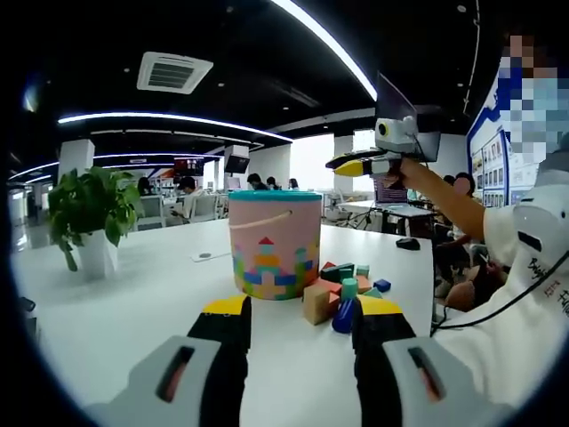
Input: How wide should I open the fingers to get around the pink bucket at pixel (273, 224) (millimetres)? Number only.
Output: 170
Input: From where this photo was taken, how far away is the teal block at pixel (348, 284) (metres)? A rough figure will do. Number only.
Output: 0.31
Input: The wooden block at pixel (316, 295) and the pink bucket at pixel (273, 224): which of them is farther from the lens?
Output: pink bucket
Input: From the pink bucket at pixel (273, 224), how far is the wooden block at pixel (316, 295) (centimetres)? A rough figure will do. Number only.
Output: 14
